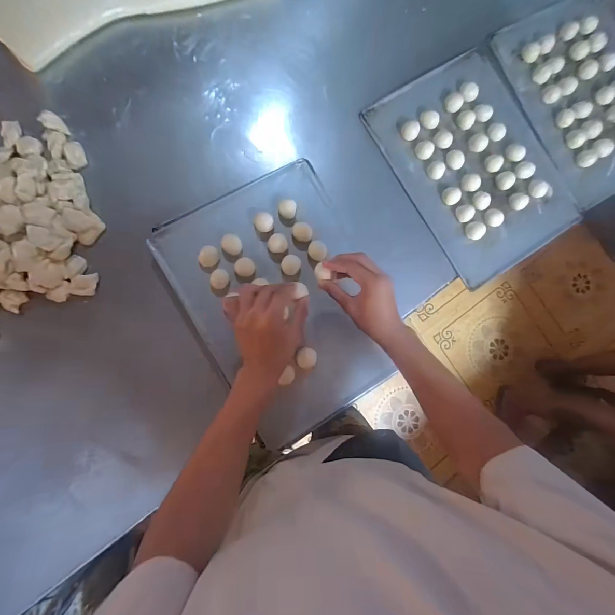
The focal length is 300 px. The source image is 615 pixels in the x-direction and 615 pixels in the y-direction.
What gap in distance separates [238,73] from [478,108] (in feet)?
1.73

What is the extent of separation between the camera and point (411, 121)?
2.141 ft

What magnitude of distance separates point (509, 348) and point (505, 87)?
1.25 meters

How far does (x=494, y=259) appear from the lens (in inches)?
25.67

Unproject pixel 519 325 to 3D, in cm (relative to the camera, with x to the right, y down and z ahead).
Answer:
(118.6, 10.0, 168.5)

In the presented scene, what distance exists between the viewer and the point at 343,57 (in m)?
0.65

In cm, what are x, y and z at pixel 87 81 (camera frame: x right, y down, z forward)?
(-43.2, -44.4, 59.1)

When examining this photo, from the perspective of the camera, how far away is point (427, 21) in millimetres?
702

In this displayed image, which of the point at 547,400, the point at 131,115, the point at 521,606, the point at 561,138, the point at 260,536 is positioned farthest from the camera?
the point at 547,400

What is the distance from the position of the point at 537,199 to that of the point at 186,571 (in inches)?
35.49

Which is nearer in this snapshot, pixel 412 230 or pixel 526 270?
pixel 412 230

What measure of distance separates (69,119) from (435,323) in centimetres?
150.2

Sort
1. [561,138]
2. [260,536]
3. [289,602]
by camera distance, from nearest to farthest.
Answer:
[289,602]
[260,536]
[561,138]

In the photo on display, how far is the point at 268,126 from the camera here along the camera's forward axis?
25.11 inches

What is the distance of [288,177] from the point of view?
23.16 inches

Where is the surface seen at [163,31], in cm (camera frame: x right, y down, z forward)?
(-29.4, -56.2, 61.3)

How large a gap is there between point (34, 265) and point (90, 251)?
0.09 metres

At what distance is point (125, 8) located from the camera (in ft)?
1.99

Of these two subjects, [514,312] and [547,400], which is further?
[514,312]

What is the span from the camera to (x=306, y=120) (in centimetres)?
64.6

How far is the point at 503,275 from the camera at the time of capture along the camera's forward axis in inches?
63.64

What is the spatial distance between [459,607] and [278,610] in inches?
5.14
